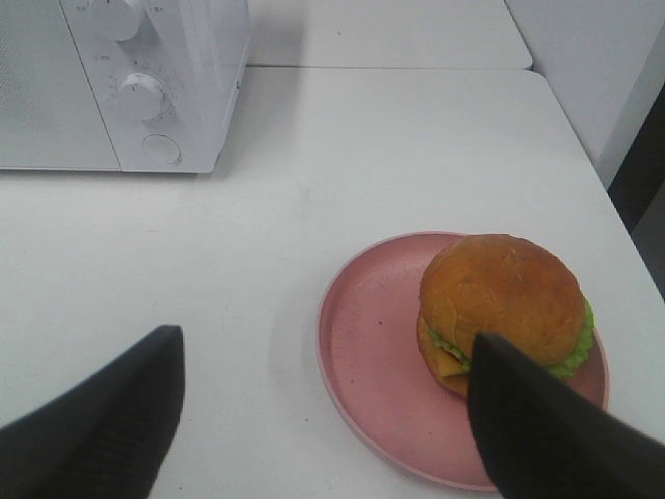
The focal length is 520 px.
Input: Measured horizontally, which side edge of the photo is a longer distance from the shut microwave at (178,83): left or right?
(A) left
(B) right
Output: (B) right
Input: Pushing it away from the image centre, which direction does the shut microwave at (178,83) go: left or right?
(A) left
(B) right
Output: (A) left
